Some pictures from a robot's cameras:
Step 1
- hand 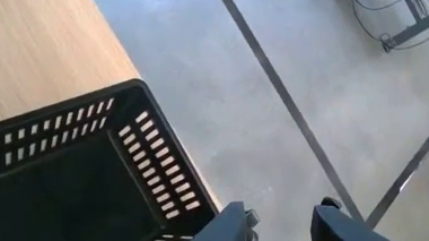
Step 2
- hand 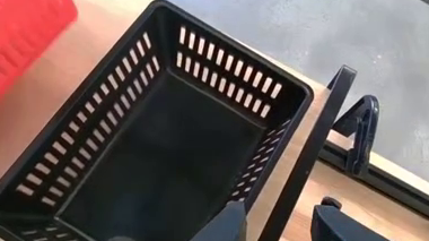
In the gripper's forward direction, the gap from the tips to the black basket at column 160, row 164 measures 5.2 inches.
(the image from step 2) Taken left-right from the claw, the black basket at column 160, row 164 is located 2.7 inches left.
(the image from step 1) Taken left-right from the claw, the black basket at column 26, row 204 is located 5.8 inches left.
